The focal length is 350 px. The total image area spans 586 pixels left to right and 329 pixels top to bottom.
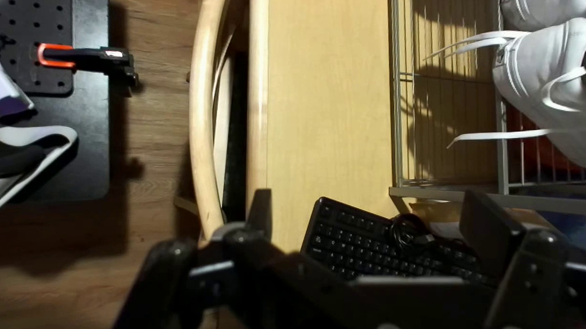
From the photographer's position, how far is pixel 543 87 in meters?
0.380

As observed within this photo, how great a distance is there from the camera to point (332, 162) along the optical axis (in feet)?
1.982

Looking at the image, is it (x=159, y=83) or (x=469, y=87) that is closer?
(x=469, y=87)

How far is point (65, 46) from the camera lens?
1.578 ft

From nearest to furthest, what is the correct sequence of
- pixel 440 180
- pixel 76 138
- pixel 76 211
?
pixel 76 138 → pixel 440 180 → pixel 76 211

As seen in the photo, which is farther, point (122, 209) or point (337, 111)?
point (122, 209)

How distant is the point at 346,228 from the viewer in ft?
1.903

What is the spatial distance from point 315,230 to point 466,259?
1.131 ft

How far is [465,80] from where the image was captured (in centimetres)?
71.7

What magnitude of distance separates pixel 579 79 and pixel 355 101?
0.323 metres

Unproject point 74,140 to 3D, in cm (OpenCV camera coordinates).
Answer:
(-29.3, -3.3, 47.9)

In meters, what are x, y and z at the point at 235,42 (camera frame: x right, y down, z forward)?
(-0.091, -0.193, 0.556)

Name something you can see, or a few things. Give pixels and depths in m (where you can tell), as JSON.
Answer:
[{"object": "chair", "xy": [201, 109], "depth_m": 0.416}, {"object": "keyboard", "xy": [350, 245], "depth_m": 0.582}, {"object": "coiled cable", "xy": [404, 237]}]

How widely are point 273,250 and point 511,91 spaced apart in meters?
0.421

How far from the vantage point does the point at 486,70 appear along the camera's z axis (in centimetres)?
74.0

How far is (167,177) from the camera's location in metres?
1.312

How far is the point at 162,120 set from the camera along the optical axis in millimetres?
1330

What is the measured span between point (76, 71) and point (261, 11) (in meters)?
0.284
